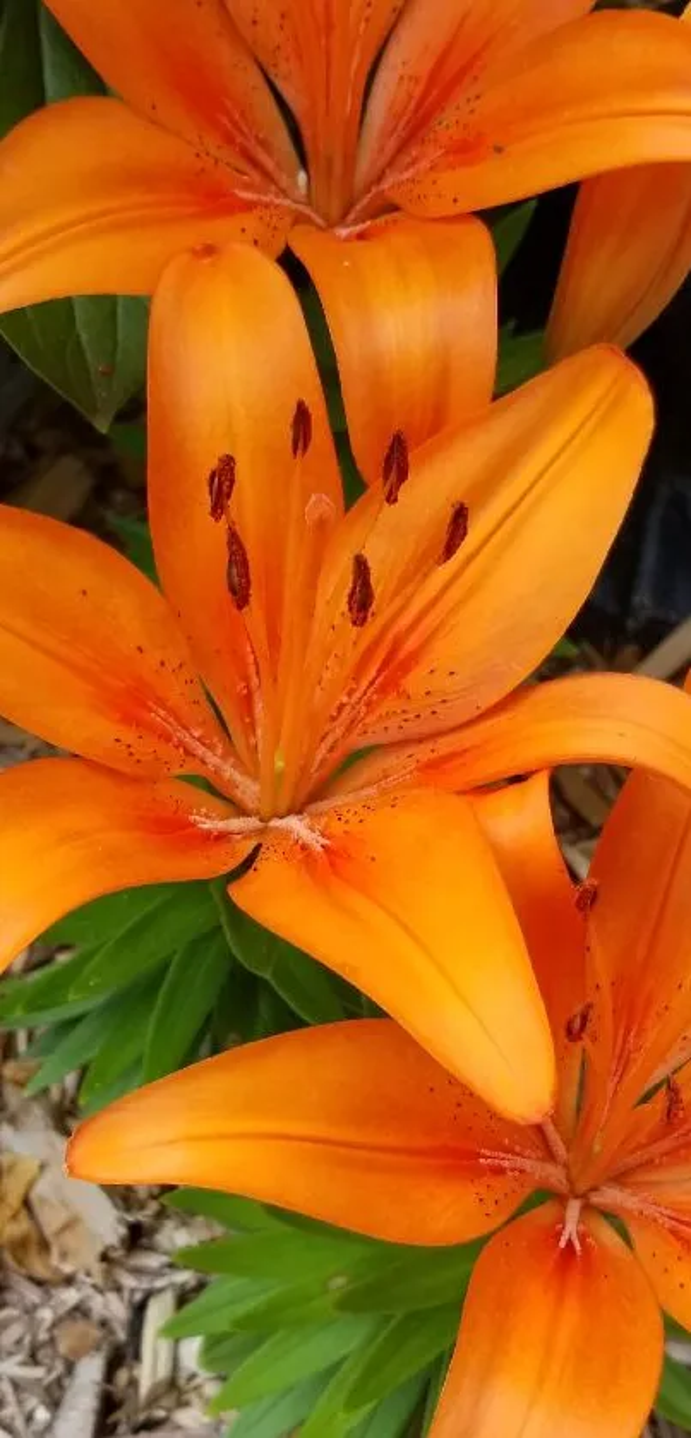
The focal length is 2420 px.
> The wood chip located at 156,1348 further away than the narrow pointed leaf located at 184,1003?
yes
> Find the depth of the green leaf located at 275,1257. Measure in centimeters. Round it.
Looks like 42 centimeters.
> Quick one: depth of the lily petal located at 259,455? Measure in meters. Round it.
I'd estimate 0.39 meters.
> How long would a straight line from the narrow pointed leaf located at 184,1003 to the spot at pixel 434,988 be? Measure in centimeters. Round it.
That's roughly 11 centimeters.
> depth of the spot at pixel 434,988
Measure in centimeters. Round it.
That's 34 centimeters.
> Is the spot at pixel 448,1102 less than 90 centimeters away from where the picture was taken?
yes
